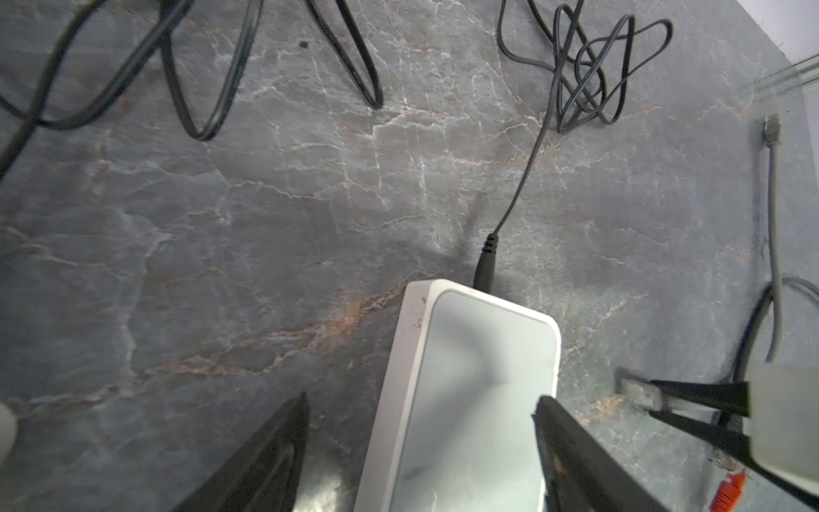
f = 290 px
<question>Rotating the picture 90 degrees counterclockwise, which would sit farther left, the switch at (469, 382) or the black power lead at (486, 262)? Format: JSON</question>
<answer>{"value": "the black power lead"}</answer>
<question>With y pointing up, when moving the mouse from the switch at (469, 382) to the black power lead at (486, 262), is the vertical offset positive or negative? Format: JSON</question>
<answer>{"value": "positive"}</answer>
